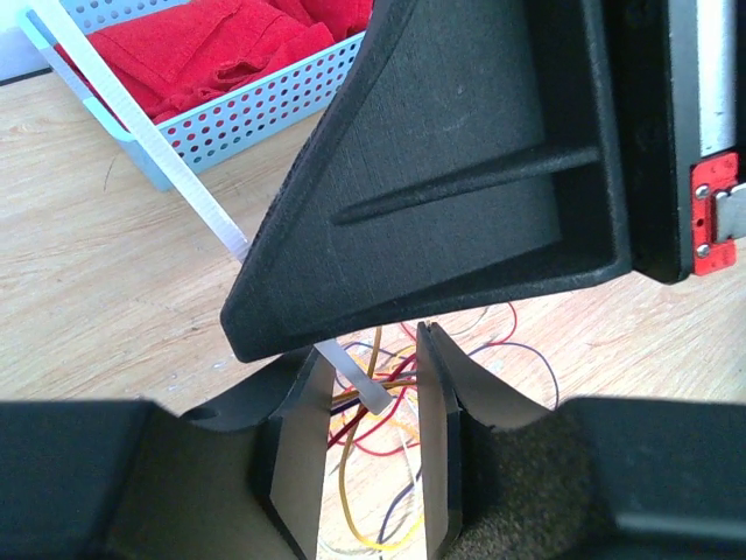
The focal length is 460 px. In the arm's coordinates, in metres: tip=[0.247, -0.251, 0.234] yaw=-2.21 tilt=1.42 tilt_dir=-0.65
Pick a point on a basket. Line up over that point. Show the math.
Basket: pixel (211, 133)
Where the gripper would land: (354, 335)
Gap right in the picture ≈ -0.127 m
Gap up in the picture ≈ 0.273 m
Picture right, in the arm's axes = (cos(yaw), sin(yaw)) = (cos(-2.21), sin(-2.21)) = (-0.597, -0.803)
Picture up, in the arm's axes = (-sin(yaw), cos(yaw)) = (0.803, -0.597)
Move = gap right · picture right + gap up · picture up = -0.127 · (-0.597, -0.803) + 0.273 · (0.803, -0.597) = (0.295, -0.061) m
Target = tip + move = (0.247, -0.251) + (0.295, -0.061) = (0.542, -0.312) m
Distance to move = √(0.295² + (-0.061)²) = 0.301 m
Lined up to begin with (within 0.02 m)? 0.301 ≥ 0.02, so no
